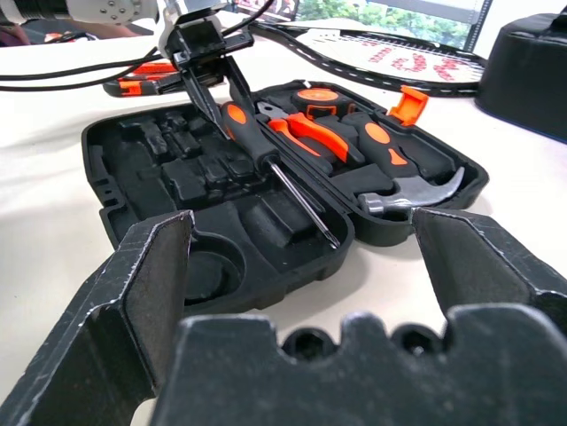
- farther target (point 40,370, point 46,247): Point 46,247
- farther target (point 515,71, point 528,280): Point 515,71
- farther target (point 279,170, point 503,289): Point 279,170
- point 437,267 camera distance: 3.4 inches
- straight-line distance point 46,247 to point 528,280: 10.6 inches
